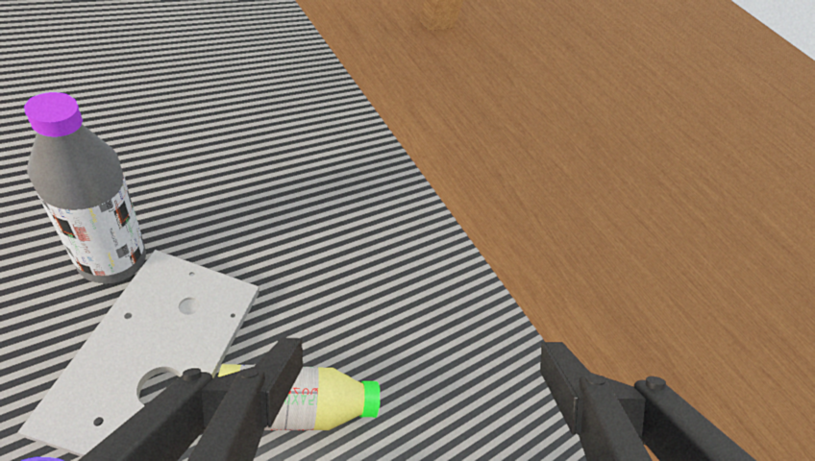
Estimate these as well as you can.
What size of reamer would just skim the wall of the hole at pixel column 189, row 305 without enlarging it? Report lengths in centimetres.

1.8

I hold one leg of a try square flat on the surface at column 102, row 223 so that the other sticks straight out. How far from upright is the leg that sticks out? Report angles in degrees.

90

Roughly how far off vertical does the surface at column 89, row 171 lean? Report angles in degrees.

24

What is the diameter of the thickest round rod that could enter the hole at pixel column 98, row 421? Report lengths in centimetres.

0.7

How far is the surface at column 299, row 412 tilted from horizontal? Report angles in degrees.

44

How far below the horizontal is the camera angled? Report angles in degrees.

51

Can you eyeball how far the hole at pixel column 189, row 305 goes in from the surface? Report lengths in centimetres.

0.5

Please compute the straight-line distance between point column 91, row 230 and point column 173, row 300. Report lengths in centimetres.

9.3

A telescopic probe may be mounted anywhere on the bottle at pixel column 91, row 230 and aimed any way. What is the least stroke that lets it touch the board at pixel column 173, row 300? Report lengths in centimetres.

0.7

